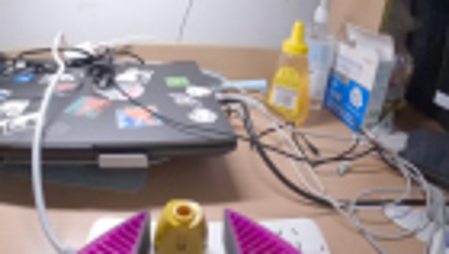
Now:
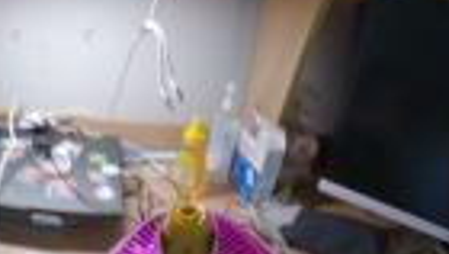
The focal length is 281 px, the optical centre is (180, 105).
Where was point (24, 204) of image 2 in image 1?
[84, 141]
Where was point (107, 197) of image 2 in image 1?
[208, 120]
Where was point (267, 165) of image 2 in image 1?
[378, 79]
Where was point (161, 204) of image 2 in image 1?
[264, 134]
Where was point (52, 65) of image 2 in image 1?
out of view
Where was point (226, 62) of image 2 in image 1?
out of view
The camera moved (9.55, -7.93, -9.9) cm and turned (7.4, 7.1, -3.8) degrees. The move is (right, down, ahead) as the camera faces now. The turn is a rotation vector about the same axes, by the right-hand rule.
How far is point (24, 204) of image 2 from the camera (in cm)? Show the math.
Same point in image 1: (84, 141)
Lens distortion: too large to triangulate
Estimated depth: about 32.6 cm
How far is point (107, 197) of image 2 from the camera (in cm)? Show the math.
Same point in image 1: (208, 120)
Lens distortion: too large to triangulate
Estimated depth: about 38.2 cm
